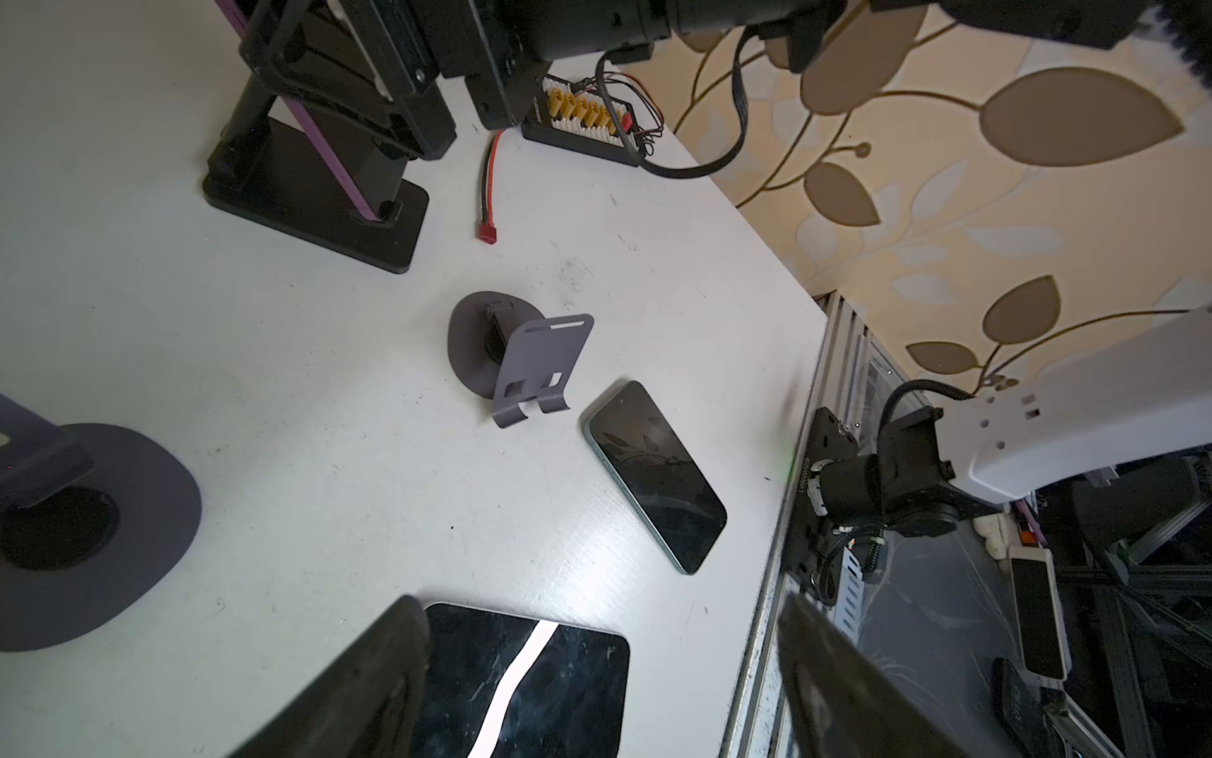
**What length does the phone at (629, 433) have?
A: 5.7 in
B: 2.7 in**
A

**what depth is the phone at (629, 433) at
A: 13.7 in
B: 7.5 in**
A

